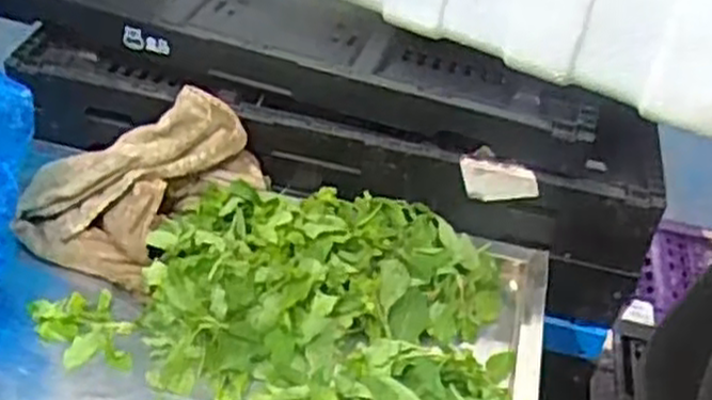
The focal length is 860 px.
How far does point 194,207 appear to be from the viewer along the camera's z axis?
2.350 ft

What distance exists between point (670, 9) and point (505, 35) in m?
0.245

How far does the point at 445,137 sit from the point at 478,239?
3.88 inches

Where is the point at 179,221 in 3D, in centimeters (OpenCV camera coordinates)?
(-14.4, 1.7, 69.6)

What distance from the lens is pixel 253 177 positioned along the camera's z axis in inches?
29.16

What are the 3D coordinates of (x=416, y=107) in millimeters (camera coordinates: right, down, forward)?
(51, -79, 727)

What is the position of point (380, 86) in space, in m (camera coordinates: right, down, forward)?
(0.021, -0.096, 0.725)

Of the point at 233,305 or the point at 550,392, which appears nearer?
the point at 233,305

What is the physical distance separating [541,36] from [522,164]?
0.690 feet

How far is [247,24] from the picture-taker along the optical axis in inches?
30.59

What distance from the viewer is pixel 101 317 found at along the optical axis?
66.5 centimetres

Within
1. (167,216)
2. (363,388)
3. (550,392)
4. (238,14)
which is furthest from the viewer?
(550,392)

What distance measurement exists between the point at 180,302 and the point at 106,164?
13.8 cm

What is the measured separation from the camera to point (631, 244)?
75.5 centimetres

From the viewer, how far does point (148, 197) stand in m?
0.689

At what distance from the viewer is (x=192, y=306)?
0.650 metres

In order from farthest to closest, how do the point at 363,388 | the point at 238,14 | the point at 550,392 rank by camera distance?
the point at 550,392
the point at 238,14
the point at 363,388

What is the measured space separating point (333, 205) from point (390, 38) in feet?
0.520

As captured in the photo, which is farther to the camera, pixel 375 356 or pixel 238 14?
pixel 238 14

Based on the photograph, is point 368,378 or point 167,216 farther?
point 167,216

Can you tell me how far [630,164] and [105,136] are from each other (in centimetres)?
46.9

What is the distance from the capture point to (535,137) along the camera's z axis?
2.377 feet

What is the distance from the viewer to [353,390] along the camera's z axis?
56.8 cm
